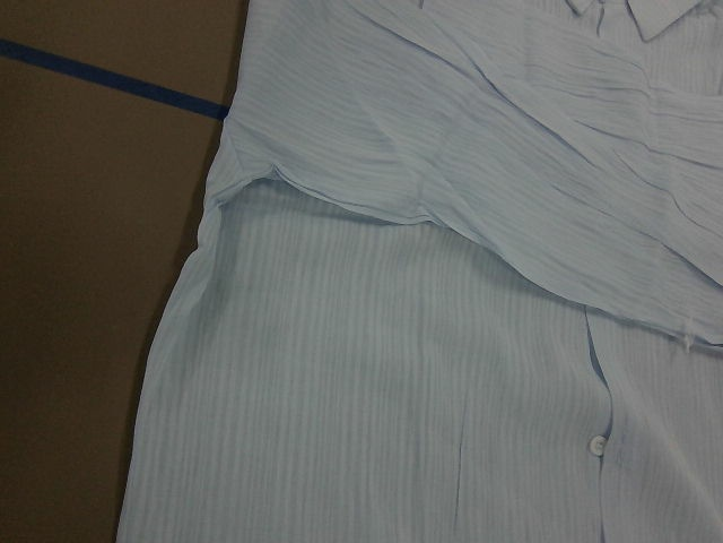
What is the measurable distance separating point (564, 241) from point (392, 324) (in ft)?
0.44

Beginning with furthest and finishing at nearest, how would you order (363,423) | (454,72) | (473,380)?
1. (454,72)
2. (473,380)
3. (363,423)

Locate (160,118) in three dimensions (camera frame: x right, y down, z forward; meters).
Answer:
(-0.115, -0.090, 0.301)

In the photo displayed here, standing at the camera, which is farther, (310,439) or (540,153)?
(540,153)

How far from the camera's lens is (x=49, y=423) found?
25.0 cm

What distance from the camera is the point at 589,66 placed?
399 mm

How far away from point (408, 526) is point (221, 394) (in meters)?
0.12

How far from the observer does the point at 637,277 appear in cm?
36.1

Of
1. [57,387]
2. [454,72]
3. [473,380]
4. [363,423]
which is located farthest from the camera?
[454,72]

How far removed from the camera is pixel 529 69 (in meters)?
0.38

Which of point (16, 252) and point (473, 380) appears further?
point (473, 380)

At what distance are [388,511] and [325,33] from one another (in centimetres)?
29.2

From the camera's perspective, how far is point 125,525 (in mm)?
248

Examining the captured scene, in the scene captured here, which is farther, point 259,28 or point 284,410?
point 259,28

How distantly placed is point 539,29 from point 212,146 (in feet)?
0.86

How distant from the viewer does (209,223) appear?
0.934 feet

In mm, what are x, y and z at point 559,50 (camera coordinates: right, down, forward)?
(149, -169, 395)

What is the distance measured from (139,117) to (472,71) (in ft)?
0.73

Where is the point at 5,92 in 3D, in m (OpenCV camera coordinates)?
(-0.192, -0.098, 0.281)

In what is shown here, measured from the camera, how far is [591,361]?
1.099 ft

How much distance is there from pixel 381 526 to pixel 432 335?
10.7cm

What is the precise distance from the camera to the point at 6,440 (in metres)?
0.24

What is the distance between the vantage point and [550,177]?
1.188 ft
